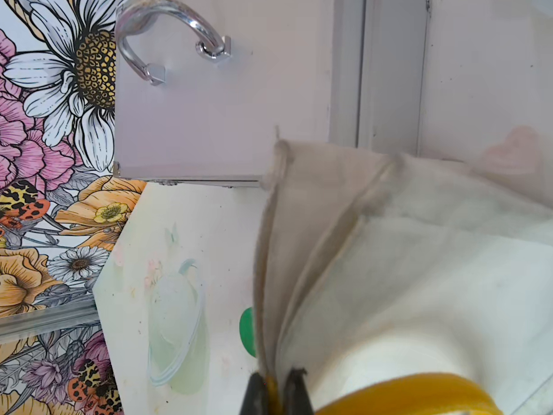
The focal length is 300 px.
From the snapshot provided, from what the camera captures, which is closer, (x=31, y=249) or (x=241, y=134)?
(x=241, y=134)

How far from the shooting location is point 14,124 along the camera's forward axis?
1.308ft

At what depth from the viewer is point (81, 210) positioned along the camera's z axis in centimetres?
56.9

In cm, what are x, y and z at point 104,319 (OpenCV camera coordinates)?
(-41.7, 25.4, 72.4)

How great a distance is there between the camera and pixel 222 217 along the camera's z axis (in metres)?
0.45

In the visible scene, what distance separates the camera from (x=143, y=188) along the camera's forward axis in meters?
0.61

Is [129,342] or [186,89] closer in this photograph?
[186,89]

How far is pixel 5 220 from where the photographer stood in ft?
1.63

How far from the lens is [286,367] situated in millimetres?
90

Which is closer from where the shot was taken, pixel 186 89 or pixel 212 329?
pixel 186 89

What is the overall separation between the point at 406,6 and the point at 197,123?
17.6 cm

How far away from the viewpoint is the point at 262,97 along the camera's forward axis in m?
0.19

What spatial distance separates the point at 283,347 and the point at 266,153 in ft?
0.40

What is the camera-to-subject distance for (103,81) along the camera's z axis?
42.4cm

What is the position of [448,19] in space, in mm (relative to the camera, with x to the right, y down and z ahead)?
(147, -150, 262)

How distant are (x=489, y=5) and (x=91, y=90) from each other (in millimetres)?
466

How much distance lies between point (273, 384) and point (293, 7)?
17.9 cm
